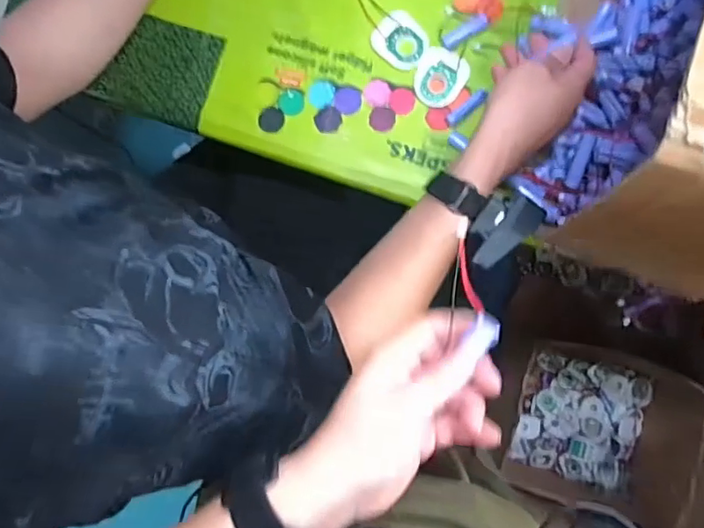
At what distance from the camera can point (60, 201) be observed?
0.918 ft

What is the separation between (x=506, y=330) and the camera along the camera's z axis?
126.5 centimetres

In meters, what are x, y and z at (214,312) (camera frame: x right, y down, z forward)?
(-0.067, 0.024, 0.272)

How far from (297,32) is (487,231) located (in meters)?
0.32

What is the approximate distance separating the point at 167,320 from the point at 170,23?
18.71 inches

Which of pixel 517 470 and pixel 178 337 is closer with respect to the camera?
pixel 178 337

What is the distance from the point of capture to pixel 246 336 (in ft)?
0.98

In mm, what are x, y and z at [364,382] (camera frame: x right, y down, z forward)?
(7, 61, 291)

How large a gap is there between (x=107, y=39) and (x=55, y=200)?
1.293 ft

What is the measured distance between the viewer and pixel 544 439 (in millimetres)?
1267

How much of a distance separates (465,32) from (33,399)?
53.2 centimetres

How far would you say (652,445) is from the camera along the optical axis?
1.20 meters

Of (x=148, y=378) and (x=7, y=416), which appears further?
(x=148, y=378)

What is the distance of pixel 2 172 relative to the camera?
0.893ft

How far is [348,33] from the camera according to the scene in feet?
1.97

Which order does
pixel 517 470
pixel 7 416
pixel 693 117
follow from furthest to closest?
1. pixel 517 470
2. pixel 693 117
3. pixel 7 416

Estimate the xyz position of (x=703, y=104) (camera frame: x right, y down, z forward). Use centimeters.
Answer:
(17.2, -7.8, 27.6)

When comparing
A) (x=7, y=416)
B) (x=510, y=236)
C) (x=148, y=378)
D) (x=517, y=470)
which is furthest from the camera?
(x=517, y=470)

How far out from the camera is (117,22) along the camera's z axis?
59.2 centimetres

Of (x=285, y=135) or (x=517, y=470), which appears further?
(x=517, y=470)

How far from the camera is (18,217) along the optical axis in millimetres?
248

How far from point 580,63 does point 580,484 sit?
1.05 m

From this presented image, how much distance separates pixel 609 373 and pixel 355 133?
3.129ft
